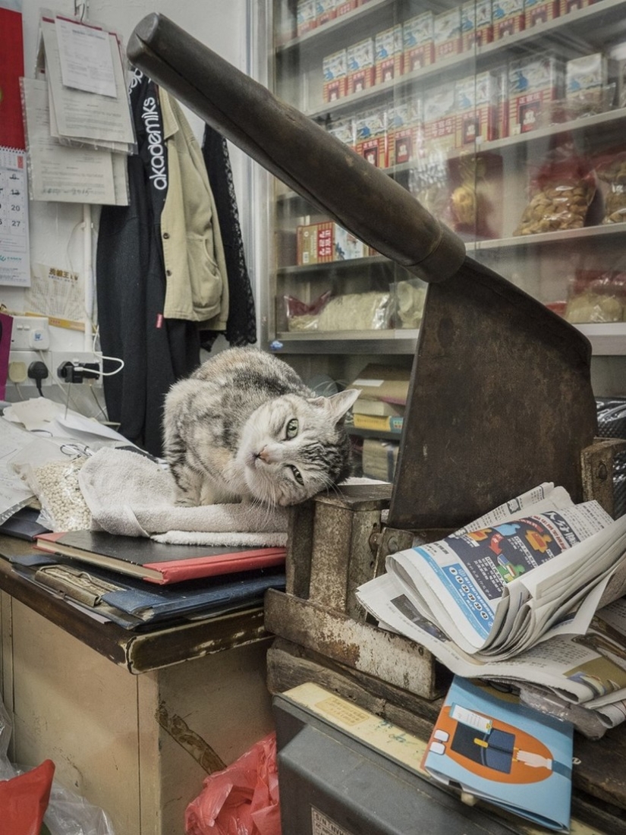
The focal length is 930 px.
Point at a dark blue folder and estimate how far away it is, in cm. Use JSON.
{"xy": [143, 593], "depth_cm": 96.1}
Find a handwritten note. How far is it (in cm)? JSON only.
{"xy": [86, 105], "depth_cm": 182.1}
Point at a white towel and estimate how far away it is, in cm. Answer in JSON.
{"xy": [157, 511], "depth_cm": 107.3}
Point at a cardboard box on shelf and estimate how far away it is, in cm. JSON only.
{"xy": [533, 90], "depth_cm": 186.6}
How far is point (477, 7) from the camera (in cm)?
193.3
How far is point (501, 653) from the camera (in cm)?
84.8
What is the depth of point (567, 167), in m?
1.837
